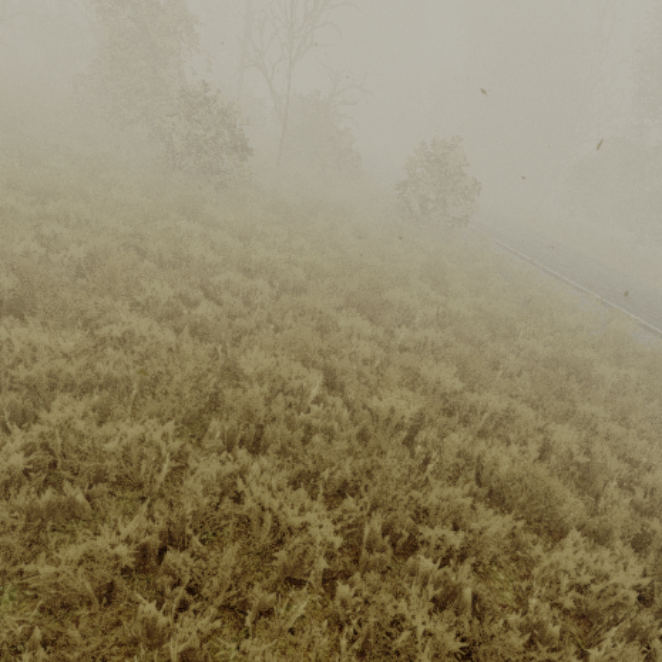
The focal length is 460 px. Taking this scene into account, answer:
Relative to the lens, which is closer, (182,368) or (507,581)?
(507,581)

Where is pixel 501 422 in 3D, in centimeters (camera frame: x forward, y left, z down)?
(612, -241, 128)

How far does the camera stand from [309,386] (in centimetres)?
553

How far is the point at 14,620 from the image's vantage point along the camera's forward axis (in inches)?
114

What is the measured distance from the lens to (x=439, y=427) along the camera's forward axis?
5.70 m

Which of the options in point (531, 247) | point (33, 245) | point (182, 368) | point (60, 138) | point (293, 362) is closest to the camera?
point (182, 368)

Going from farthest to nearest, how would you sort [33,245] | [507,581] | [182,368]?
[33,245] → [182,368] → [507,581]

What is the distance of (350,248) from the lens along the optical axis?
1228 centimetres

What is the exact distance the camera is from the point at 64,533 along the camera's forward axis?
3648 millimetres

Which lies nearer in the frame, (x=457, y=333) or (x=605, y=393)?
(x=605, y=393)

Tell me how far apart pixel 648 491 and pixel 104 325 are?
23.6 ft

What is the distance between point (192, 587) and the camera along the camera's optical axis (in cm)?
335

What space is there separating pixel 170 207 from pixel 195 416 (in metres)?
7.80

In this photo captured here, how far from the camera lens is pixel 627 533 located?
4.49 m

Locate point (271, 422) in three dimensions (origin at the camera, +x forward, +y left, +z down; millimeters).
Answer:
(5149, 646, 1035)

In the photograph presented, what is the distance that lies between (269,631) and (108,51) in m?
16.8

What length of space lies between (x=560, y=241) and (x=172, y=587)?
2722 cm

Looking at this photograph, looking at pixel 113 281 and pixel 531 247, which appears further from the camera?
pixel 531 247

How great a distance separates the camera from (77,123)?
51.5 feet

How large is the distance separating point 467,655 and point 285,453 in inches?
98.4

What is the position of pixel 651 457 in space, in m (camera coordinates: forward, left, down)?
(6.10, -4.66, 1.84)

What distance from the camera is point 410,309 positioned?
924cm
